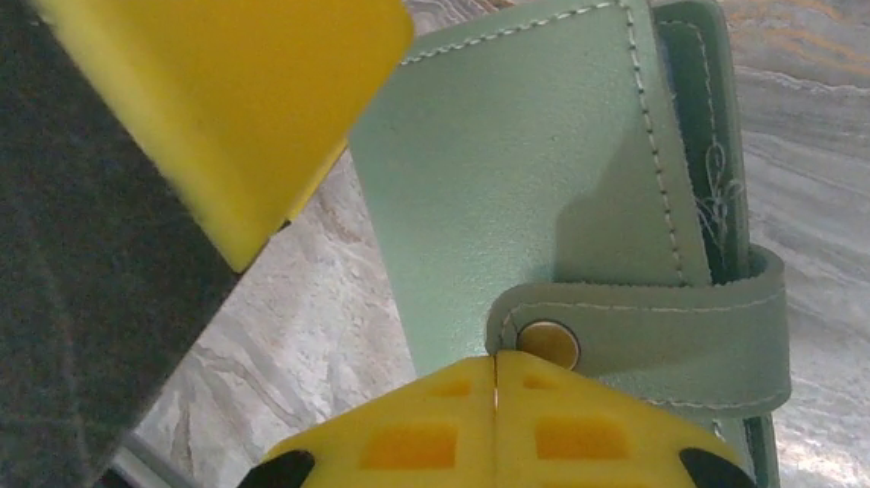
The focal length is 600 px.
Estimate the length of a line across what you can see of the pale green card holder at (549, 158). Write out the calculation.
Real size ≈ 6.1 cm
Edges: (400, 312), (745, 230)
Size in the image = √((745 - 400)² + (312 - 230)²) = 355 px
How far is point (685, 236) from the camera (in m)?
0.09
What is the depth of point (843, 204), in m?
0.14
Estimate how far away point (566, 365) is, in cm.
9.0
